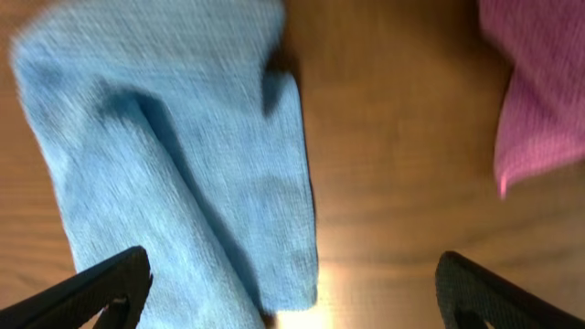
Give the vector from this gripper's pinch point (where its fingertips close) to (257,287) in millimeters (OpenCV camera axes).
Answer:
(-24, 57, 123)

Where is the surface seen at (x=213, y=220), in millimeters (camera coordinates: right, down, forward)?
(-55, 41, 212)

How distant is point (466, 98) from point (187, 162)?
179mm

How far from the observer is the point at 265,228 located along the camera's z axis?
20.7cm

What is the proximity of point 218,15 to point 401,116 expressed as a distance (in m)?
0.125

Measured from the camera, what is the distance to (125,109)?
0.199 metres

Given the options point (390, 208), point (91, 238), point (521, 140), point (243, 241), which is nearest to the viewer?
point (521, 140)

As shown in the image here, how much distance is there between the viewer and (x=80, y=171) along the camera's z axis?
0.215 metres

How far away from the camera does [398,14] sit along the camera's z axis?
164 millimetres

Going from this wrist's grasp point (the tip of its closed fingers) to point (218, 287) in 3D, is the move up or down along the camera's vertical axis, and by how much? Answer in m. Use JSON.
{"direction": "down", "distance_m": 0.054}

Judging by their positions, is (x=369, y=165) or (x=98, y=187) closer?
(x=369, y=165)

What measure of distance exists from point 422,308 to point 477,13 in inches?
7.26

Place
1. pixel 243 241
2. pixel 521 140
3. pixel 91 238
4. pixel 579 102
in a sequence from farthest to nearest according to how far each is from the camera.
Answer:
pixel 91 238
pixel 243 241
pixel 521 140
pixel 579 102

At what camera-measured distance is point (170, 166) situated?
0.657ft

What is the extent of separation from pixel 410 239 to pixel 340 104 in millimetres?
98

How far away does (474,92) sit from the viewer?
166 millimetres

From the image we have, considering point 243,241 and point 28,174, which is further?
point 28,174

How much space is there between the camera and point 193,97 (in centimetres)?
19.3

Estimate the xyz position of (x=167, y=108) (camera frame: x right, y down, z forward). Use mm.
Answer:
(-82, -37, 199)

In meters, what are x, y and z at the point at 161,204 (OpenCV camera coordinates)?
(-0.090, 0.029, 0.207)

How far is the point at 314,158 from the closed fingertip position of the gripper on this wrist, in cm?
10.4

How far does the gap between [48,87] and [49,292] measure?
0.656 ft

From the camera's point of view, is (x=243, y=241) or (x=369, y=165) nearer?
(x=369, y=165)

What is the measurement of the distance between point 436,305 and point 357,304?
5.2 cm

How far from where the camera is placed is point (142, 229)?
0.723 ft

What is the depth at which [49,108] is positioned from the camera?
0.205 m

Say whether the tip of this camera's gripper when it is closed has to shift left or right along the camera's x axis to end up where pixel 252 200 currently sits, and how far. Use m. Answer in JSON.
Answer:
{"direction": "left", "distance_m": 0.025}
